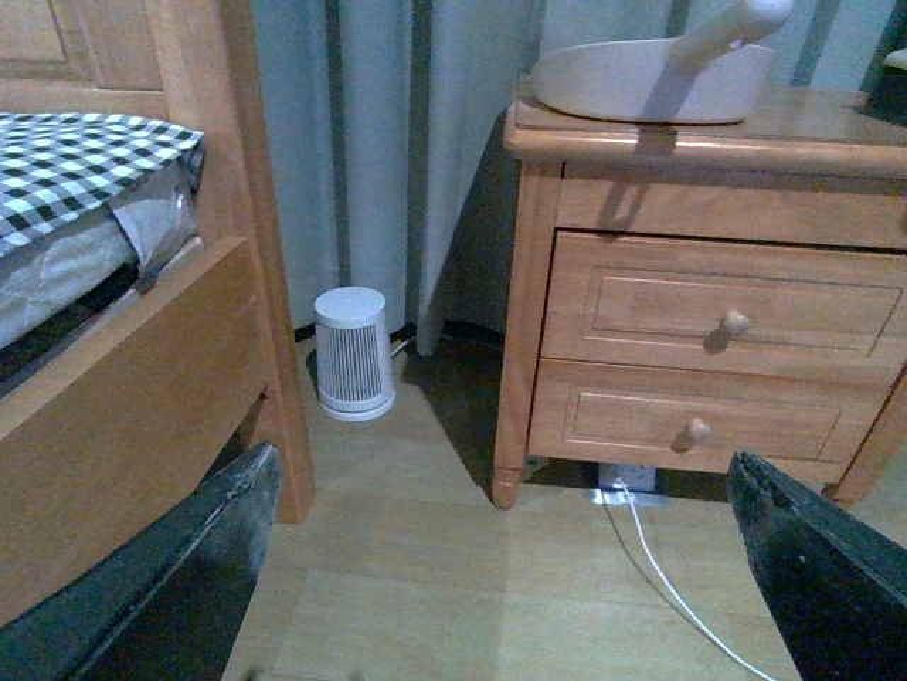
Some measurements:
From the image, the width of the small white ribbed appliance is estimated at 11.4 cm.
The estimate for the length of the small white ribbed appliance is 22.2 cm.
